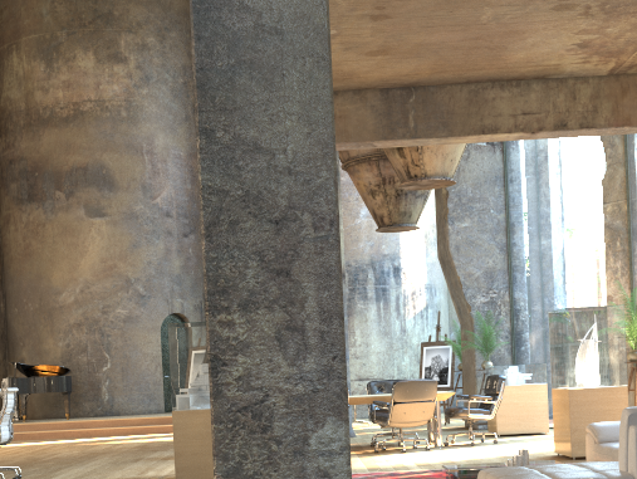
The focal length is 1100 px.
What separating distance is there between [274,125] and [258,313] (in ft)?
1.99

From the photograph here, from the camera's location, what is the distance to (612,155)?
15.9 m

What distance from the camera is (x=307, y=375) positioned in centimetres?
355

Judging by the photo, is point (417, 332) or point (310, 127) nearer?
point (310, 127)

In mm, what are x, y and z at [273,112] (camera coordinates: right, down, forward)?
(-148, -401, 3649)

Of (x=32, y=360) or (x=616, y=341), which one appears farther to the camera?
(x=616, y=341)

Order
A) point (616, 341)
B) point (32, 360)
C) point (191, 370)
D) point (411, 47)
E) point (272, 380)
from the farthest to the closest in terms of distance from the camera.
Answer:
point (616, 341) → point (191, 370) → point (32, 360) → point (411, 47) → point (272, 380)

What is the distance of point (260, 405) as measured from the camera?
3529mm

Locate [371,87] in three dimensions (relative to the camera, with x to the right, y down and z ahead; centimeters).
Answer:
(52, -150, 1148)

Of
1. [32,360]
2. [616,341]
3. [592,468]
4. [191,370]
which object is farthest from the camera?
[616,341]

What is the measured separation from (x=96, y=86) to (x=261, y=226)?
2242cm

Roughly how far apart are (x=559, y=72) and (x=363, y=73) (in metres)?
1.99

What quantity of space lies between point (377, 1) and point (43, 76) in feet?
58.5

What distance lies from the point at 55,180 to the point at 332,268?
73.2 ft

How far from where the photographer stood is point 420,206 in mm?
20753

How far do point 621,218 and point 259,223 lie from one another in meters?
12.9

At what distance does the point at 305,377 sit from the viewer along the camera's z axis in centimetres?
354

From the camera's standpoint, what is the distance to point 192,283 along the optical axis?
2581 centimetres

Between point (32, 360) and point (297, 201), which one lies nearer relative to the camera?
point (297, 201)

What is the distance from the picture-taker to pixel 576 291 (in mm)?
31189

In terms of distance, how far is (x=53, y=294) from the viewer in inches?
977

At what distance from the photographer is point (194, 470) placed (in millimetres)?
10138

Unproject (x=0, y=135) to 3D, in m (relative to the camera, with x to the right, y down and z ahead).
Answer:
(-7.48, -2.43, 26.30)
